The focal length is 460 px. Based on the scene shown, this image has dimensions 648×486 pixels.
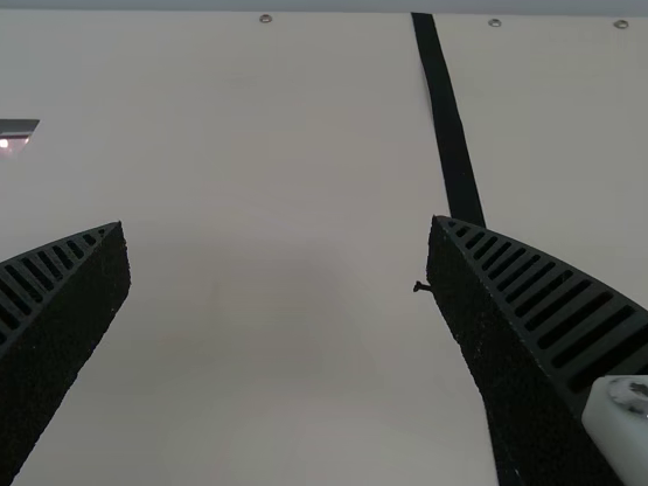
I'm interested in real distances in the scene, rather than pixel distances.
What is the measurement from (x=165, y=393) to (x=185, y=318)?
48 millimetres

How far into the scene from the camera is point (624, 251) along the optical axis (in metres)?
0.331

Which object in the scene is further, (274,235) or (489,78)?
(489,78)

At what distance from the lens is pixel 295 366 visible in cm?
27.4

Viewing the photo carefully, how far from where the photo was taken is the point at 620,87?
0.446 meters

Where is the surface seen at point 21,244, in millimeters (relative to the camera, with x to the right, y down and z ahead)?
(-219, 1, 322)

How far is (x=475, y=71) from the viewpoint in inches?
17.86

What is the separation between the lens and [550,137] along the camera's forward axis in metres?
0.400

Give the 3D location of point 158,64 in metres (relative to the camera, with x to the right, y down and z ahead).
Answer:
(-0.169, -0.181, 0.456)

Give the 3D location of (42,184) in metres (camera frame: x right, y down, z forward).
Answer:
(-0.227, -0.047, 0.358)

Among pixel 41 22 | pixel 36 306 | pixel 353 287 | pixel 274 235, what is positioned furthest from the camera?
pixel 41 22

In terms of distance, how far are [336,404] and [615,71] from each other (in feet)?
1.428

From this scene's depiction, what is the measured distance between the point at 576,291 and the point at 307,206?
0.272 m

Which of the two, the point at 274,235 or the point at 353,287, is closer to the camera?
the point at 353,287

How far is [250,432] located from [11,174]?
29.2cm

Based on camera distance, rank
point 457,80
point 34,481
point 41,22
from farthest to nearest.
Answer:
point 41,22 > point 457,80 > point 34,481

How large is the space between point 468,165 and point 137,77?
0.326 meters

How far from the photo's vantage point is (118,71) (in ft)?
1.470

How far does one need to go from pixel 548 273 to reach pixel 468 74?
412 millimetres

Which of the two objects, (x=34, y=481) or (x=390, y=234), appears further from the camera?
(x=390, y=234)

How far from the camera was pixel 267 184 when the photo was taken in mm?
360

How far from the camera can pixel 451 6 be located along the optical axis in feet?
1.826

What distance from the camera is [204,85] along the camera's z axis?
435 millimetres
